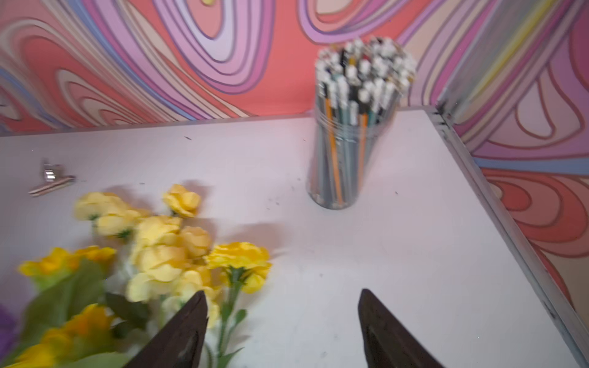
(1) Would the hand remain short of the yellow carnation located at (181, 200) following a 38 cm forward move along its axis?
Solution: Nope
(2) Does the end effector have to travel left to line up with the yellow carnation located at (181, 200)?
Solution: Yep
